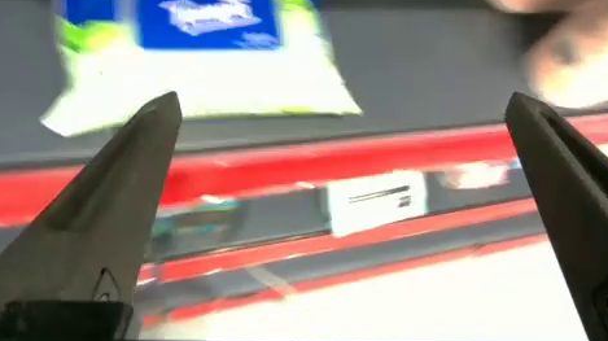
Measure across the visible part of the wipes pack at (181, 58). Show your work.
Physical span: about 18.7 cm
Edges: (62, 53), (335, 66)
Apparent span = sqrt((335 - 62)^2 + (66 - 53)^2) = 273 px
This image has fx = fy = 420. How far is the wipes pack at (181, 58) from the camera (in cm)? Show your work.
Distance = focal length * physical span / apparent span = 420 * 18.7 / 273 = 28.8 cm
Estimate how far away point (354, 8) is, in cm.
41.2
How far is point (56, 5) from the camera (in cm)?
31.9
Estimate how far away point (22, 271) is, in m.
0.066
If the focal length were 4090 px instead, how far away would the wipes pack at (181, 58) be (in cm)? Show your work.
Distance = focal length * physical span / apparent span = 4090 * 18.7 / 273 = 280.2 cm
